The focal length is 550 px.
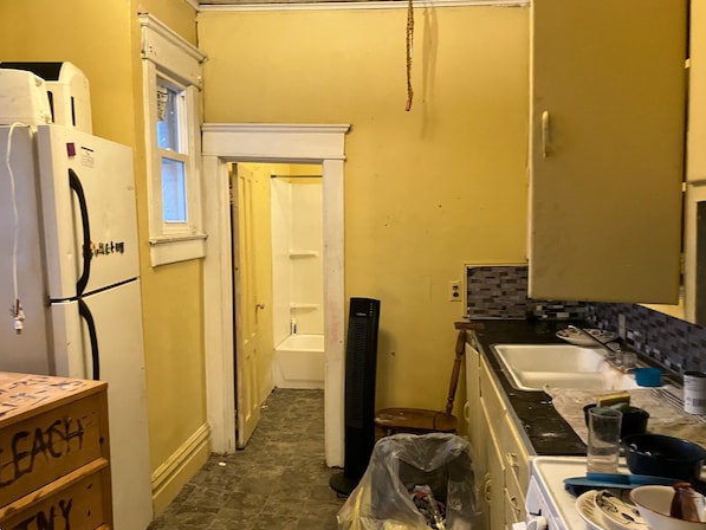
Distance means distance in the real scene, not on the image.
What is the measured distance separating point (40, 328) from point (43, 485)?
0.57 m

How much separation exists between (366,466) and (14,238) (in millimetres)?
2117

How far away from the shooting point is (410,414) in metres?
3.17

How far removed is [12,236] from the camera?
6.21ft

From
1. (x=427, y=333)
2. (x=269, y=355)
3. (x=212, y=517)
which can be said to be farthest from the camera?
(x=269, y=355)

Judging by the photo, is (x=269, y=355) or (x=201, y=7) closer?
(x=201, y=7)

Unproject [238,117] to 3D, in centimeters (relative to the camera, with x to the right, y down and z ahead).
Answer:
(-69, -89, 332)

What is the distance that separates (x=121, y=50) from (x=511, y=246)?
90.7 inches

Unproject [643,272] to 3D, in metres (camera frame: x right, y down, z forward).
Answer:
(0.75, 0.02, 1.44)

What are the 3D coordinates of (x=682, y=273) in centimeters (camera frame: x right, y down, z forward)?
(83, 2, 139)

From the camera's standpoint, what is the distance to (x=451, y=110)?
3.23m

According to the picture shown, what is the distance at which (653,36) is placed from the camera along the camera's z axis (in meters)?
1.41

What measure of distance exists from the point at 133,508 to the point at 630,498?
2.05 metres

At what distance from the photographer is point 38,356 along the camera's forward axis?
1935mm

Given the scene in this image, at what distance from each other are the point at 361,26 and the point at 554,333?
6.72 feet

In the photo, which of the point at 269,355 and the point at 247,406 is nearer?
the point at 247,406

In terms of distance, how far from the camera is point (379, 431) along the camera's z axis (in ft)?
10.2

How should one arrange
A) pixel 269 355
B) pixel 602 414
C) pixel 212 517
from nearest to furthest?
pixel 602 414, pixel 212 517, pixel 269 355

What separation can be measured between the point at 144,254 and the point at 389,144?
5.00 feet

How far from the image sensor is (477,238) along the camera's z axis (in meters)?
3.29

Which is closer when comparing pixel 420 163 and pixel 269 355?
pixel 420 163

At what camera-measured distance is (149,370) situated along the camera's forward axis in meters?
2.70

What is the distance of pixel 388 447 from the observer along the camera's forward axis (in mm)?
2336
